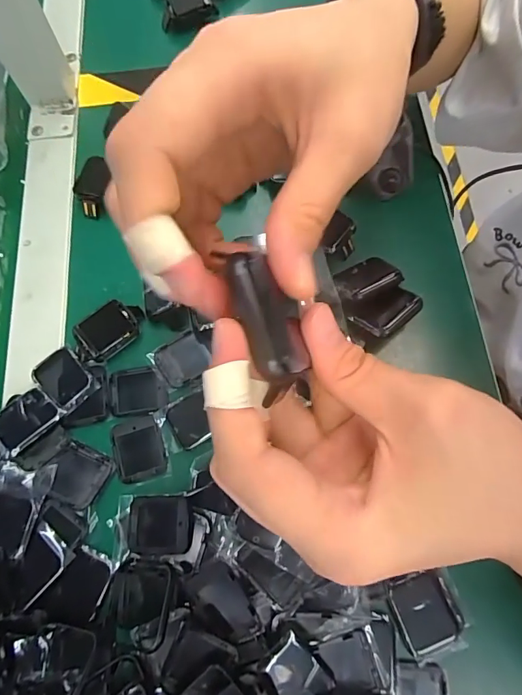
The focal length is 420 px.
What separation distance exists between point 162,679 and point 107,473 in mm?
117

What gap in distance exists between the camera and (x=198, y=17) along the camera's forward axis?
390mm

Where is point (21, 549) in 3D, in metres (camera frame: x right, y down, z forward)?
(-0.138, 0.116, 0.240)

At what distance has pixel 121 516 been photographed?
0.26m

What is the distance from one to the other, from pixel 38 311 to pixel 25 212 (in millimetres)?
89

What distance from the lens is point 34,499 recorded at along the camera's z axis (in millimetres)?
250

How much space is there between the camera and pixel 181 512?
0.26 metres

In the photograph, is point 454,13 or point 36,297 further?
point 36,297

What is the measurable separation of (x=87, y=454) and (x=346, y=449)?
19.5 centimetres

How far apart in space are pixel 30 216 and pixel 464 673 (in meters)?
0.43

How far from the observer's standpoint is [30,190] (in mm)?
345

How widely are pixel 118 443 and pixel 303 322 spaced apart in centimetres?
19.0

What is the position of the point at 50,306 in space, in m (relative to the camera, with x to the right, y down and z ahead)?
(-0.158, -0.031, 0.314)

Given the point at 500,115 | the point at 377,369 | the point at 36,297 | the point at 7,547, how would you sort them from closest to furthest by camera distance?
1. the point at 377,369
2. the point at 7,547
3. the point at 500,115
4. the point at 36,297

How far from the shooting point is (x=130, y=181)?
0.11 meters

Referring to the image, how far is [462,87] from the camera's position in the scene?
286 mm

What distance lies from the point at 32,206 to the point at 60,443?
198mm

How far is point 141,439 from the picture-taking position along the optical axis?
28.0cm

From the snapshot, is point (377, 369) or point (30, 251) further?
point (30, 251)

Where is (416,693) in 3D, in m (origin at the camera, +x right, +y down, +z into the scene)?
(0.086, 0.192, 0.231)

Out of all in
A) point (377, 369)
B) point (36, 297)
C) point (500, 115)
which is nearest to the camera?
point (377, 369)

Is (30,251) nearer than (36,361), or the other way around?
(36,361)

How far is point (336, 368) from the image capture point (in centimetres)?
13.8
